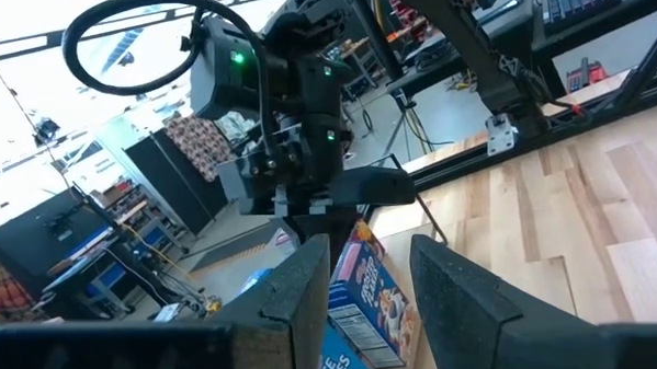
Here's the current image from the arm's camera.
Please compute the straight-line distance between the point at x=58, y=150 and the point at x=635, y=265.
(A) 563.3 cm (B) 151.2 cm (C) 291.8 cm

A

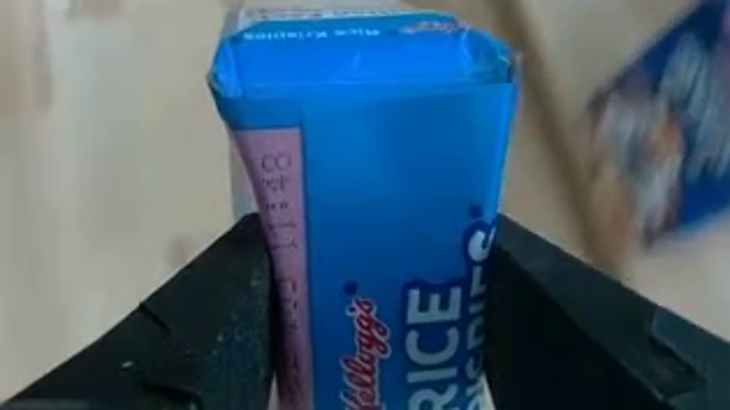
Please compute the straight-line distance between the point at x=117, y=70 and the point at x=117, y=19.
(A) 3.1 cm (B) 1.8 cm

A

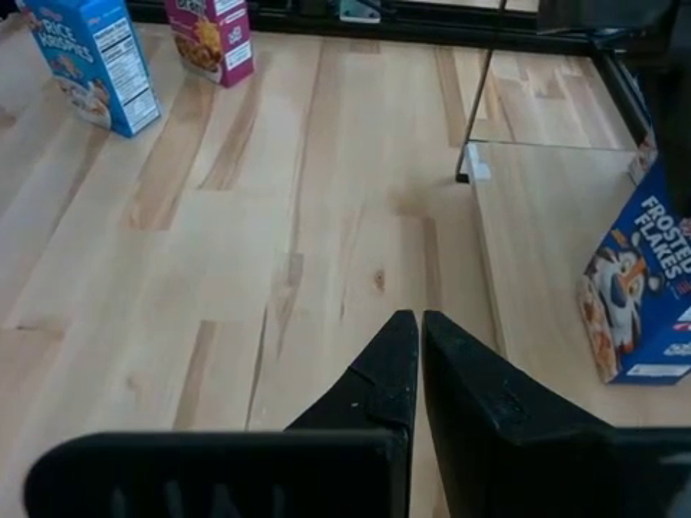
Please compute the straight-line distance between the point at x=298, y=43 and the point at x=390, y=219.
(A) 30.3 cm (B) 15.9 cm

A

